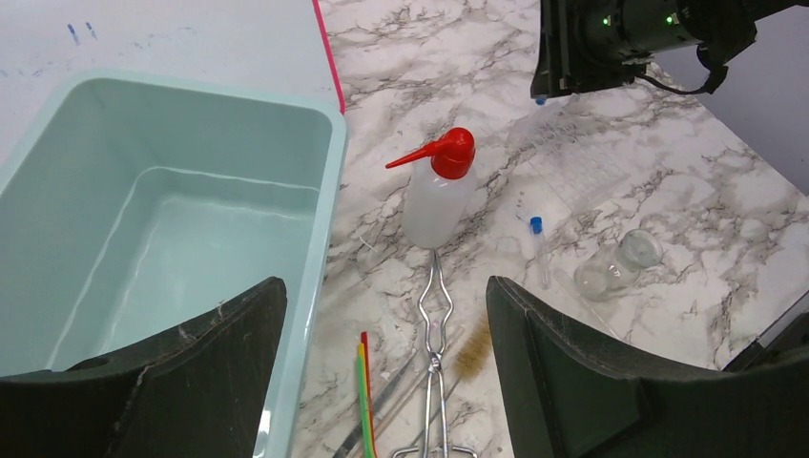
- If you faced the camera, which of your ears, left or right, would be farther from the blue cap @ x=534, y=219?
= right
- If this photo were printed as a transparency, would the teal bin @ x=170, y=176 appear on the left or right when viewed face-down?
= right
- Is it true that the blue cap @ x=534, y=219 is anywhere but the right half of the image?
= no
